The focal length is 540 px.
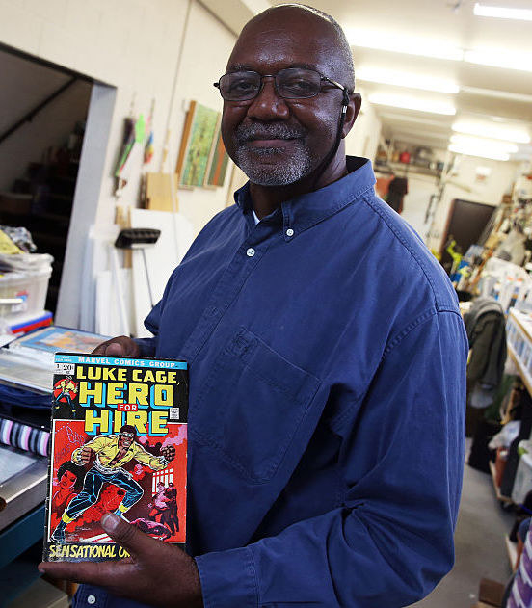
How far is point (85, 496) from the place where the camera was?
2.95ft

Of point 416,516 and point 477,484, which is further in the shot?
point 477,484

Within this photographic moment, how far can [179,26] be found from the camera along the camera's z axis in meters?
4.00

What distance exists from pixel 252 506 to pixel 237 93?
821 millimetres

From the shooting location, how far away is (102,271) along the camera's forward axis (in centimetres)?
376

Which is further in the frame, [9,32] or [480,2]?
[480,2]

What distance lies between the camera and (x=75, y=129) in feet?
18.5

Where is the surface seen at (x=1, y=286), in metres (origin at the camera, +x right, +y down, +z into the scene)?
(-1.21, -0.08, 2.47)

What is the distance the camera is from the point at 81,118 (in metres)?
5.64

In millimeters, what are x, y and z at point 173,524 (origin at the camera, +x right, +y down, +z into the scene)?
(-158, 378, 922)

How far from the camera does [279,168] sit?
3.51ft

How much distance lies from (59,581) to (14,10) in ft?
8.00

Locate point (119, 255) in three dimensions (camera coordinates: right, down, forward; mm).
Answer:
(-1071, -354, 3955)

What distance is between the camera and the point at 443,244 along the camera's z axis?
581 inches

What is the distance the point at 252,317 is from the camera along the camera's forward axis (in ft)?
3.37

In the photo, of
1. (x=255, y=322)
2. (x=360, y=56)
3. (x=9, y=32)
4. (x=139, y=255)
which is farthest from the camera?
(x=360, y=56)

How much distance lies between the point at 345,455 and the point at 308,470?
0.09 m

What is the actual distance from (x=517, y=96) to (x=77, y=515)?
701 cm

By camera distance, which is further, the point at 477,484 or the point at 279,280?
the point at 477,484

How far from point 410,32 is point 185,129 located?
234 cm

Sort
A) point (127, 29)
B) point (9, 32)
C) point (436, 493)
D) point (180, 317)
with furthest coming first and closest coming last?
point (127, 29), point (9, 32), point (180, 317), point (436, 493)

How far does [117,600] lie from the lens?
3.51 ft

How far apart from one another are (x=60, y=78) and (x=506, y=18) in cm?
408
